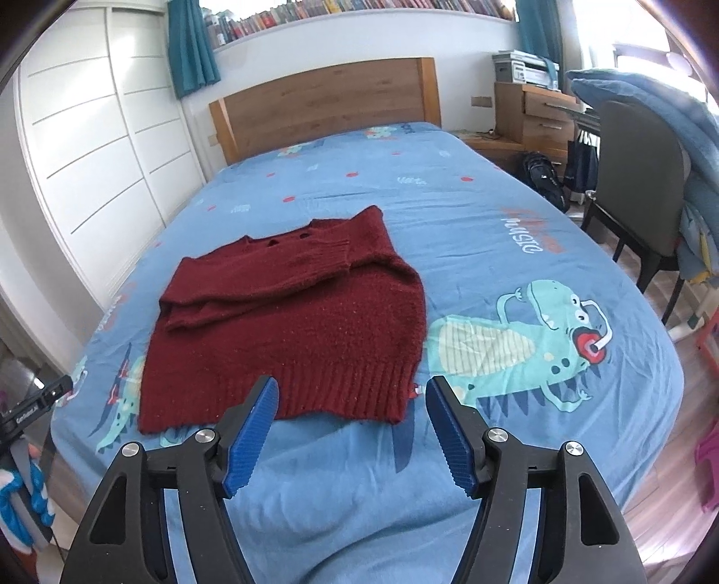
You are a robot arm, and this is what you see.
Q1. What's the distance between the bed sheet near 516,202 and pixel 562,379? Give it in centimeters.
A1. roughly 52.2 centimetres

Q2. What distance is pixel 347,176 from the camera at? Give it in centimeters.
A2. It's 87.9 centimetres away.

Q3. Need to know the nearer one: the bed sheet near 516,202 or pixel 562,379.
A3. Pixel 562,379 is closer.

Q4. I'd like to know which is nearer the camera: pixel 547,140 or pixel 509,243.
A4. Pixel 509,243, it seems.

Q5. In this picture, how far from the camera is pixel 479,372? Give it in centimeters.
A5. Roughly 30.8 centimetres from the viewpoint.

